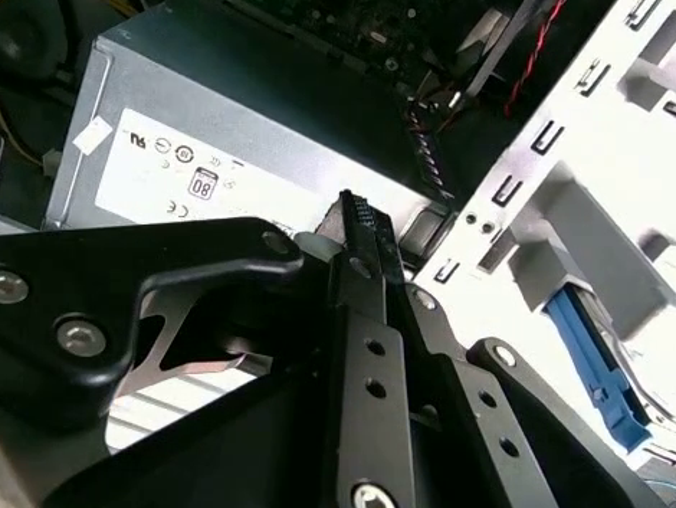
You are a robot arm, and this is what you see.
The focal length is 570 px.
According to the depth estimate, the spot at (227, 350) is 11.2 cm from the camera.
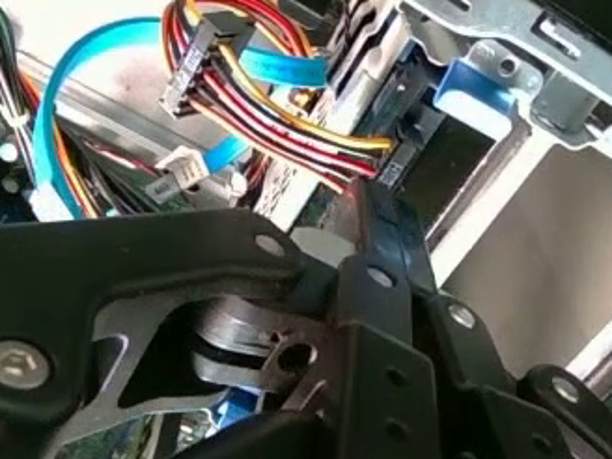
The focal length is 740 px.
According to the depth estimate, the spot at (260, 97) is 15.9 cm from the camera.
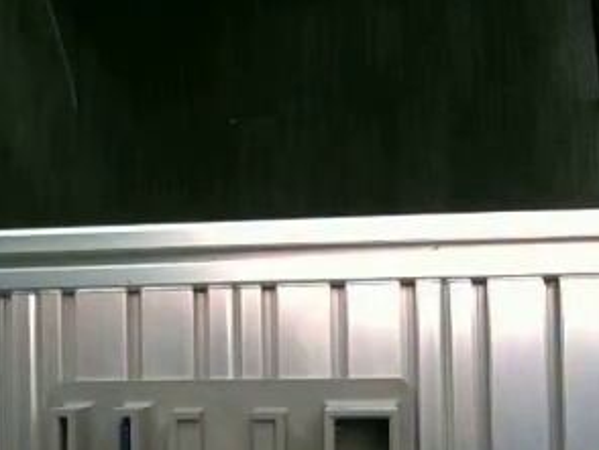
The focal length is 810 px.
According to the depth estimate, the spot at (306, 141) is 129.9 cm from the camera.
